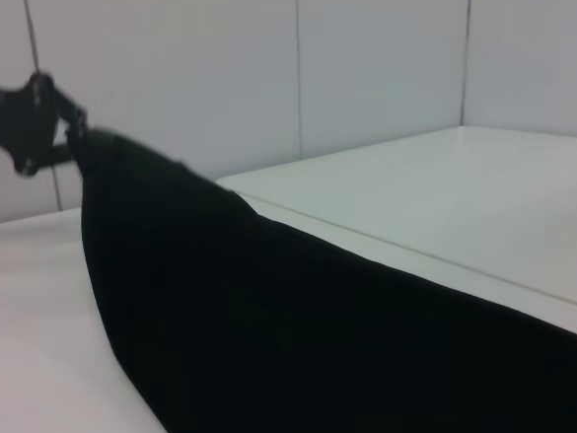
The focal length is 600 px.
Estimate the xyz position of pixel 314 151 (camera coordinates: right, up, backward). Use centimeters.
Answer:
(4.3, 10.9, -99.9)

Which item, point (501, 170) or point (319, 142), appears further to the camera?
point (319, 142)

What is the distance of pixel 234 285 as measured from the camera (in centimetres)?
49.0

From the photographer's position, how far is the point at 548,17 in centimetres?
101.2

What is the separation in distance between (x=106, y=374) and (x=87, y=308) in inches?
4.29

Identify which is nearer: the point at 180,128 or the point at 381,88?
the point at 180,128

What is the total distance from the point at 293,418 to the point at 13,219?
543 mm

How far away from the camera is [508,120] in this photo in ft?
3.679

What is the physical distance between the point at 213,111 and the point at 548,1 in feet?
1.972

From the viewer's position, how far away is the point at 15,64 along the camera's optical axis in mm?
706

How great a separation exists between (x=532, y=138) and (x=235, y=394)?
0.869 meters

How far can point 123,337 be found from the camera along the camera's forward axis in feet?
1.401

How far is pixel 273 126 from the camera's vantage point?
93.9 cm

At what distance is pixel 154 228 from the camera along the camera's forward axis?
56.1 cm

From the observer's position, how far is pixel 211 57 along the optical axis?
33.32 inches

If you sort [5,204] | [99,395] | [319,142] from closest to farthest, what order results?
[99,395] → [5,204] → [319,142]

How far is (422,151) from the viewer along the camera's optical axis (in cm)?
99.5

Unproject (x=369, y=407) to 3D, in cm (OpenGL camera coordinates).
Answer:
(4.5, -10.7, -33.5)

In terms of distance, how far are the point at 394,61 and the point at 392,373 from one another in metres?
0.787

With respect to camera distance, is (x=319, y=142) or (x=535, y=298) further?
(x=319, y=142)

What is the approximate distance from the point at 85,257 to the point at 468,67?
86.4 cm

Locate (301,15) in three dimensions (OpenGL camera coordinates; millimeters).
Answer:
(20, 307, -913)

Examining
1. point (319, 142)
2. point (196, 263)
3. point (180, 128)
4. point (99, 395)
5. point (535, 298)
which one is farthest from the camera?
point (319, 142)
